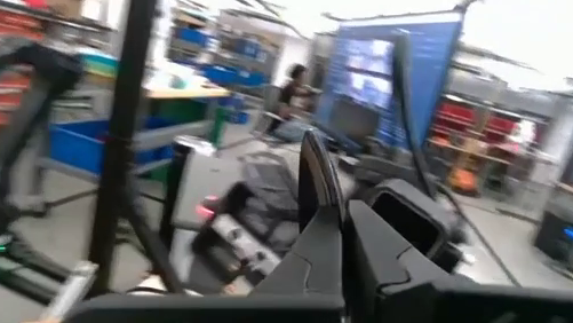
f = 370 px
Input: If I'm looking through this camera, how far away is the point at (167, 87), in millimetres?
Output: Estimated at 2414 millimetres.
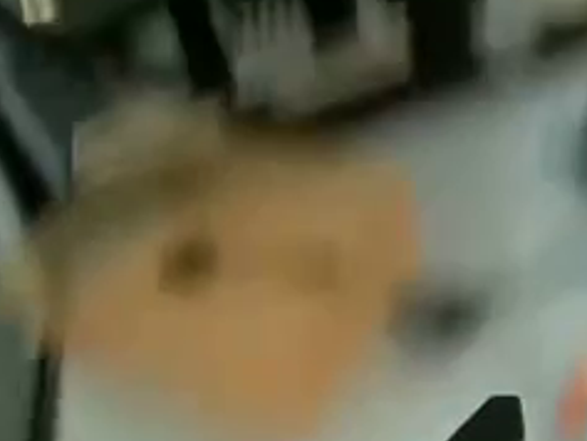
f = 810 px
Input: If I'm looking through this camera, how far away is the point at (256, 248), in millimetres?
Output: Estimated at 653 millimetres.
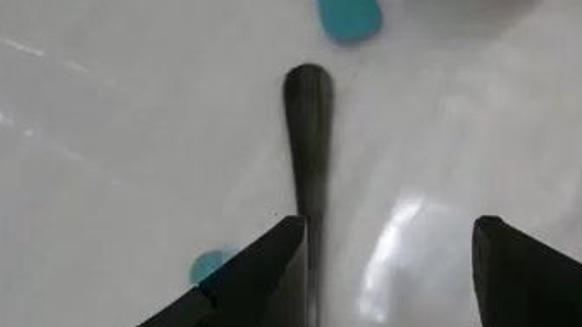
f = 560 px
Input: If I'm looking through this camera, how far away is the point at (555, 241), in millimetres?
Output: Estimated at 153 millimetres.
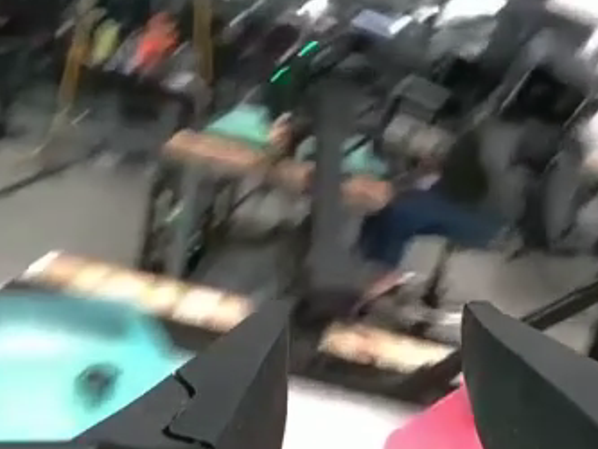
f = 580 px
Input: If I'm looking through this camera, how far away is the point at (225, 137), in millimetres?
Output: Estimated at 2127 millimetres.
